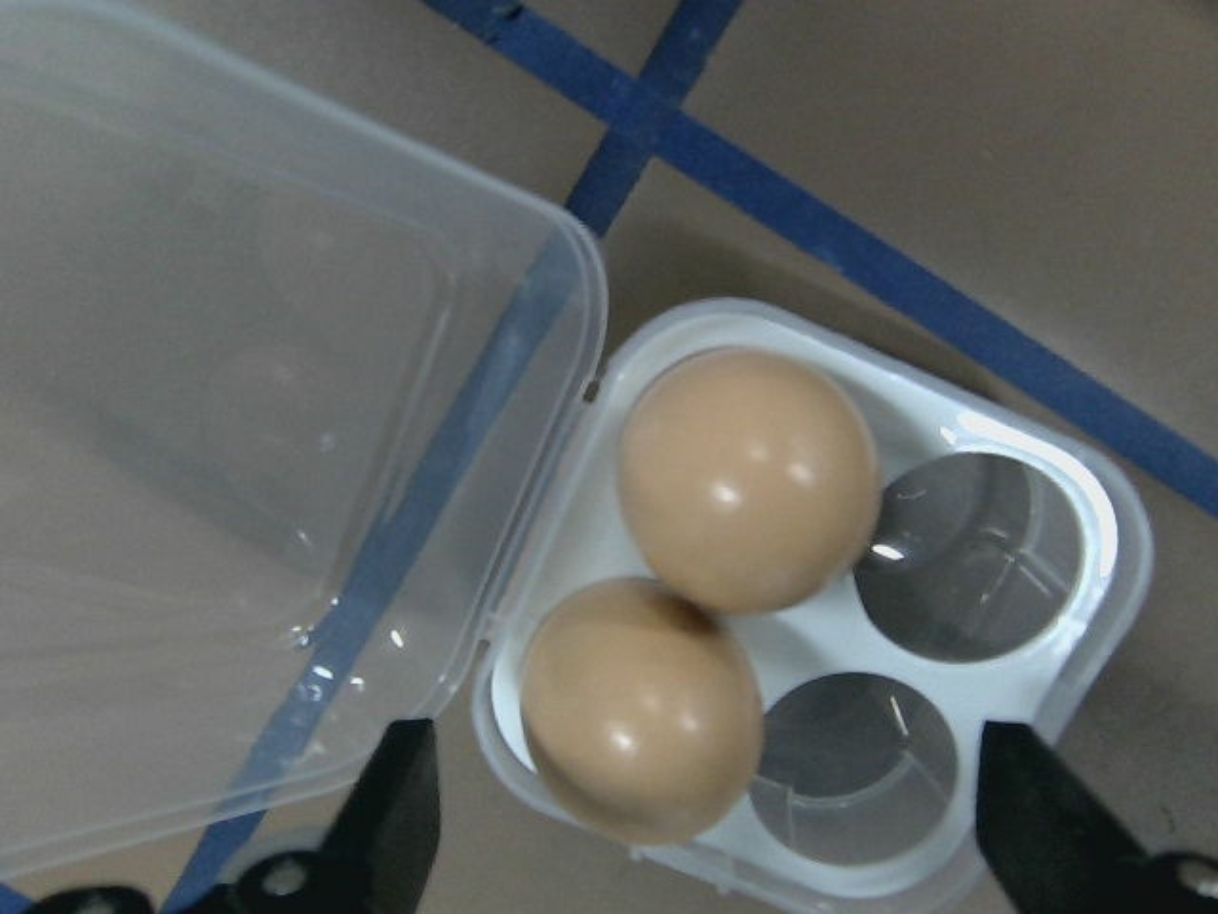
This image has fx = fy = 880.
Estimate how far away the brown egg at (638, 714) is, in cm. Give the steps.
True size ≈ 4.3 cm
Edges: (532, 643), (747, 787)
Size in pixels = sqrt((747 - 532)^2 + (787 - 643)^2) = 259 px
Depth = focal length * true size / size in pixels = 880 * 4.3 / 259 = 14.6 cm
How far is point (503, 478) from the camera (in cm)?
18.3
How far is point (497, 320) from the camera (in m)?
0.178
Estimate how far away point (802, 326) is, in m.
0.149
